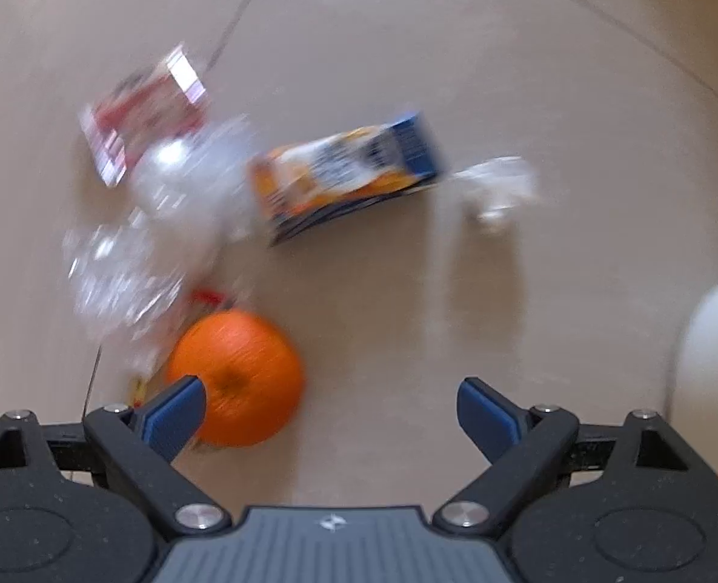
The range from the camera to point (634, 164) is 13.2 in.
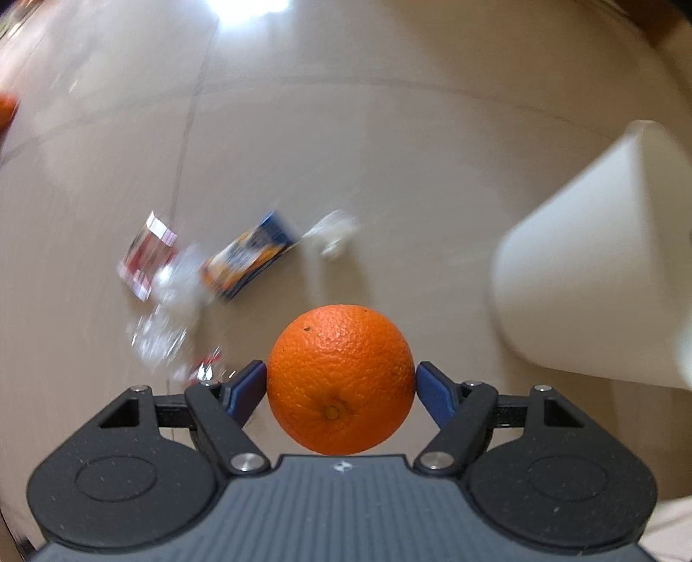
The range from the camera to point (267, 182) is 15.1 in.
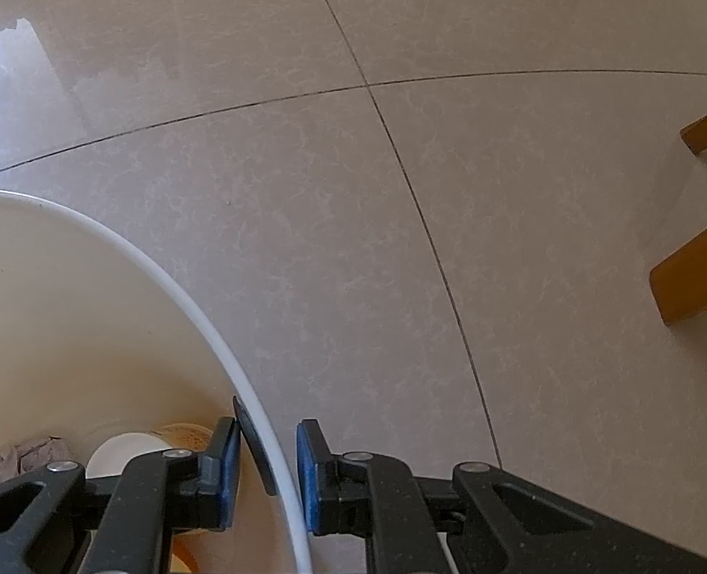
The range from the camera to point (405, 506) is 3.1 in.
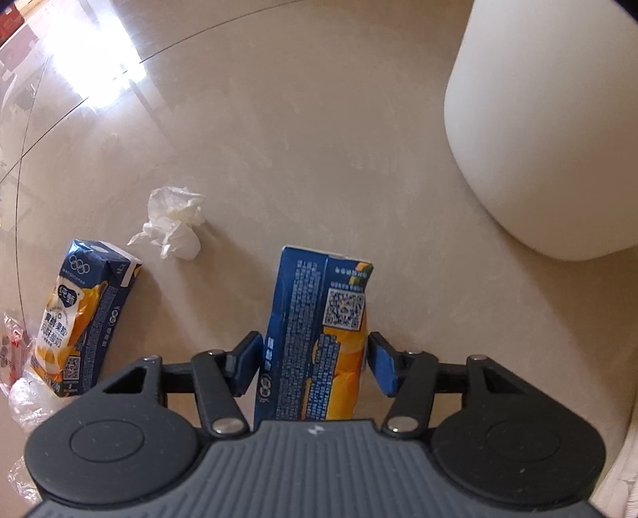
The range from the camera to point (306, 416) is 5.0 in.
